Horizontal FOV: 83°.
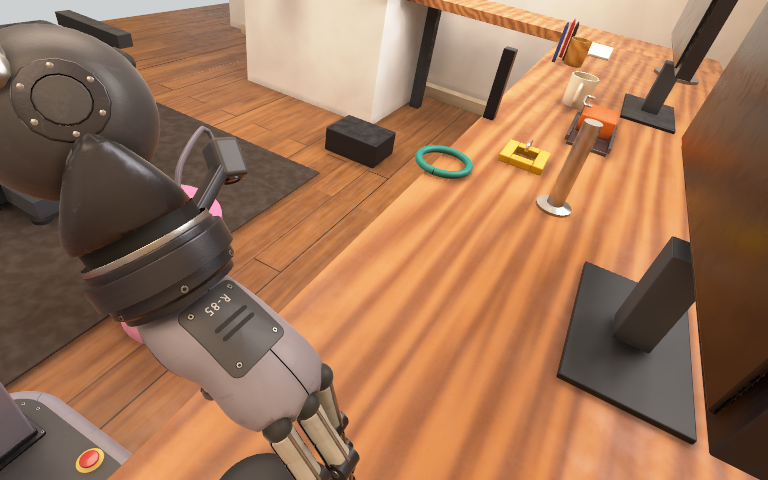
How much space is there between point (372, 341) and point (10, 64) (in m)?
0.453

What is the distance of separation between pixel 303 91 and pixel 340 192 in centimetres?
110.3

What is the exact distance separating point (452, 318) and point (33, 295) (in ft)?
4.826

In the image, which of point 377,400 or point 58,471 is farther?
point 58,471

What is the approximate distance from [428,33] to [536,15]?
26.60 inches

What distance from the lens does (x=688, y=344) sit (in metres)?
0.612

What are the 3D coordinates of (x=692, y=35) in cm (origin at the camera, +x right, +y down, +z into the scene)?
(74.4, -49.3, 105.2)

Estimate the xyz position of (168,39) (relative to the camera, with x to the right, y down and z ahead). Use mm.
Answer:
(-1714, -1595, 3469)

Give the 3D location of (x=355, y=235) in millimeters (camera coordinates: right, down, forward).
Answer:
(-125, -20, 1918)

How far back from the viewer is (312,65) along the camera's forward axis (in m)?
2.767

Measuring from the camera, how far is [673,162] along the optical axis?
3.731 feet

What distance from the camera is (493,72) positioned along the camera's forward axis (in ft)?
10.236

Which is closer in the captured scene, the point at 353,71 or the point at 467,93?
the point at 353,71

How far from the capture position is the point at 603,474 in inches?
18.02

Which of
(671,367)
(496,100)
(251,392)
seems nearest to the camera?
(251,392)

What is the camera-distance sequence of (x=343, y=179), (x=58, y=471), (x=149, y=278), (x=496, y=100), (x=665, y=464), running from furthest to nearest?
1. (x=343, y=179)
2. (x=496, y=100)
3. (x=58, y=471)
4. (x=665, y=464)
5. (x=149, y=278)

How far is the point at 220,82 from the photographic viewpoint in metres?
2.974

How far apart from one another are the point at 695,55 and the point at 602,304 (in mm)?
798

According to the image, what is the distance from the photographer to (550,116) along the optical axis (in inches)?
49.67

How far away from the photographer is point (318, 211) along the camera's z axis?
2.012m

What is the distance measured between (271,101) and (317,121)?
382mm

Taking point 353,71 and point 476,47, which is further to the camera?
point 476,47

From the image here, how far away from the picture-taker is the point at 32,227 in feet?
5.377
